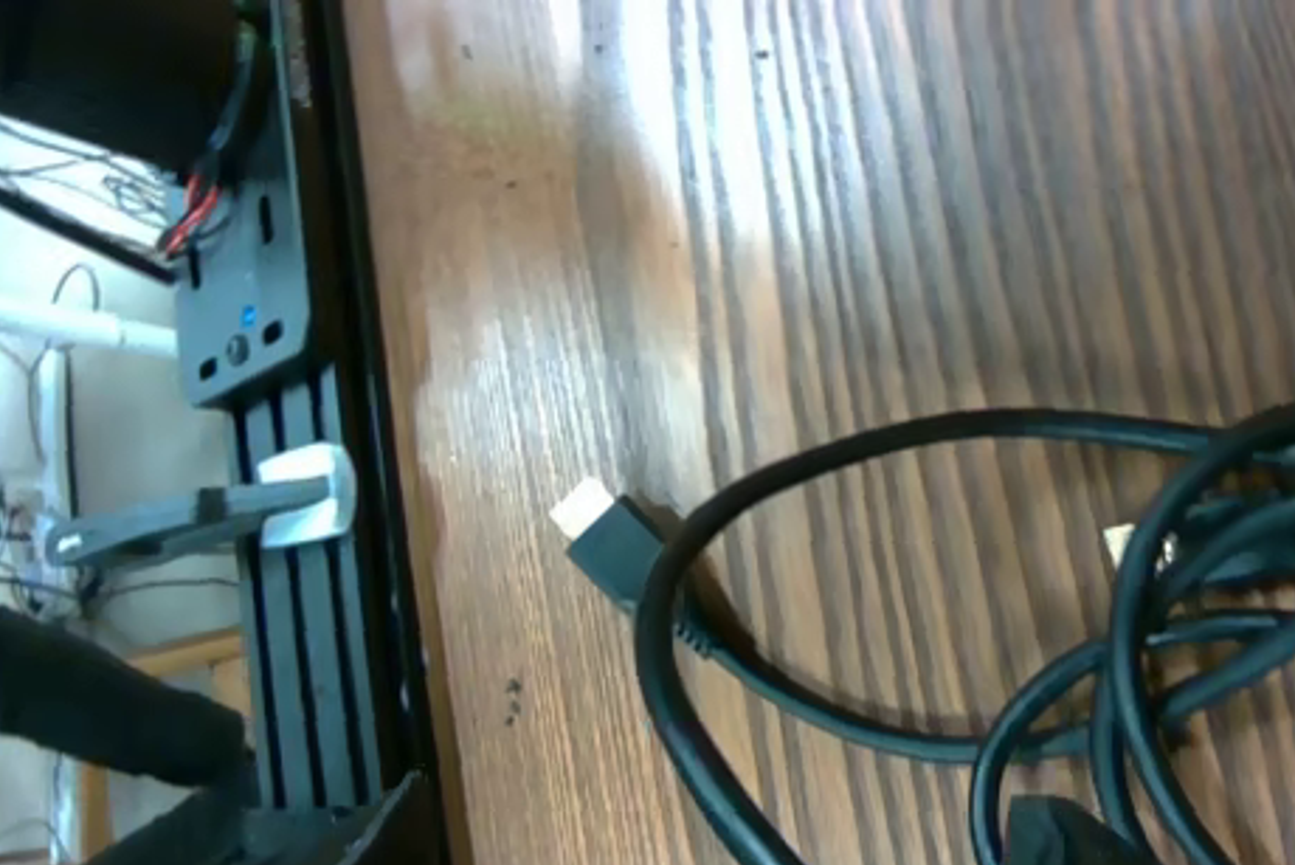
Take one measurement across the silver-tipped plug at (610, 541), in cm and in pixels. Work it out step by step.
Actual size ≈ 2.0 cm
Endpoints: (582, 571), (641, 511)
Size in pixels = sqrt((641 - 582)^2 + (571 - 511)^2) = 84 px
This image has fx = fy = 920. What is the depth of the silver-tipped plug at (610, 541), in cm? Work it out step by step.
Distance = focal length * actual size / size in pixels = 920 * 2.0 / 84 = 21.9 cm
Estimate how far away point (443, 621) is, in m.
0.263
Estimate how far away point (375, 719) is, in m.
0.254
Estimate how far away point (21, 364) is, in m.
1.584
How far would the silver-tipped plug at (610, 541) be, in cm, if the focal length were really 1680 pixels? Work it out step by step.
Distance = focal length * actual size / size in pixels = 1680 * 2.0 / 84 = 40.0 cm
